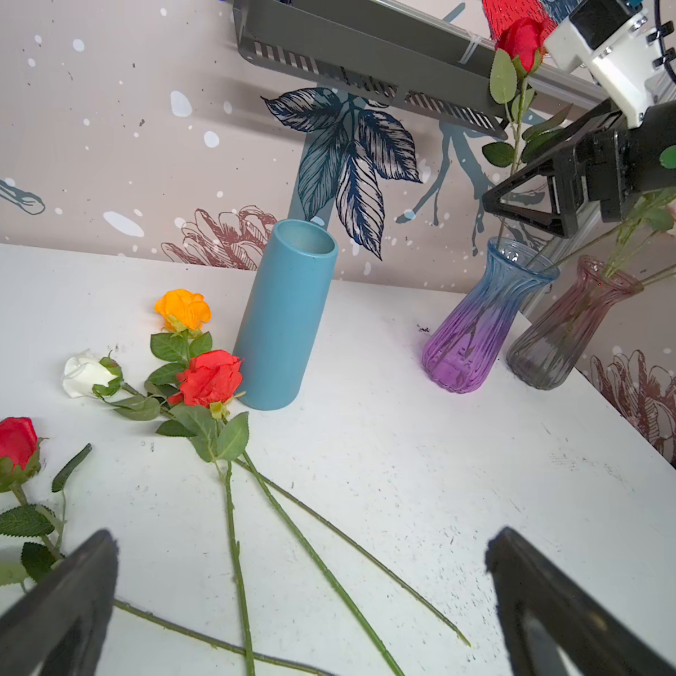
Since the blue vase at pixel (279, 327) won't move, the white rose at pixel (84, 372) must go to the right in the image to meet it.
If the robot picked up the red rose at pixel (211, 378), it would carry it to the white rose at pixel (84, 372) by moving it to the left in the frame.
